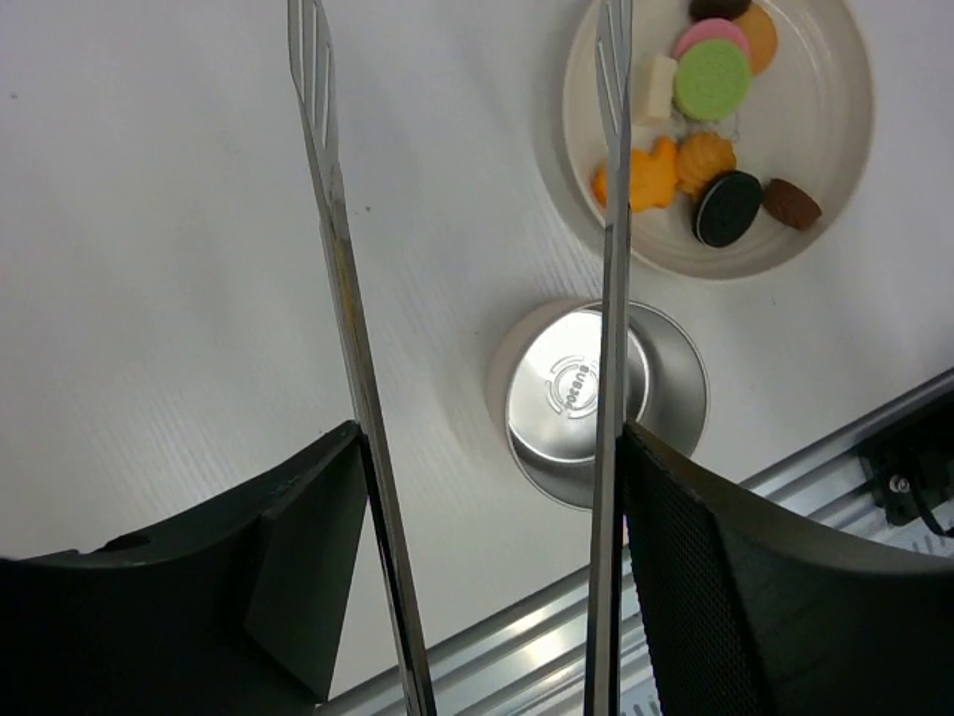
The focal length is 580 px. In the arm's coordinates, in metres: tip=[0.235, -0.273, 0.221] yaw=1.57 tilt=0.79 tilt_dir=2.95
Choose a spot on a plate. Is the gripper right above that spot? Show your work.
Plate: pixel (802, 127)
Where the gripper would land: (429, 358)
Gap right in the picture ~ 0.241 m
Gap up in the picture ~ 0.144 m
Picture right, in the arm's axes = (cos(yaw), sin(yaw)) = (cos(1.57), sin(1.57)) = (0.001, 1.000)
Picture up, in the arm's axes = (-sin(yaw), cos(yaw)) = (-1.000, 0.001)
Move = gap right * picture right + gap up * picture up = 0.241 * (0.001, 1.000) + 0.144 * (-1.000, 0.001) = (-0.144, 0.241) m
New position = tip + move = (0.235, -0.273) + (-0.144, 0.241) = (0.091, -0.032) m
Distance to move = sqrt((-0.144)**2 + 0.241**2) = 0.281 m
Lined up (within 0.02 m)? 0.281 >= 0.02, so no
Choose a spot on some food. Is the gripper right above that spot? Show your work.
Food: pixel (786, 202)
Where the gripper would land: (429, 358)
Gap right in the picture ~ 0.220 m
Gap up in the picture ~ 0.094 m
Picture right, in the arm's axes = (cos(yaw), sin(yaw)) = (cos(1.57), sin(1.57)) = (0.001, 1.000)
Picture up, in the arm's axes = (-sin(yaw), cos(yaw)) = (-1.000, 0.001)
Move = gap right * picture right + gap up * picture up = 0.220 * (0.001, 1.000) + 0.094 * (-1.000, 0.001) = (-0.094, 0.220) m
New position = tip + move = (0.235, -0.273) + (-0.094, 0.220) = (0.141, -0.053) m
Distance to move = sqrt((-0.094)**2 + 0.220**2) = 0.239 m
Lined up (within 0.02 m)? 0.239 >= 0.02, so no
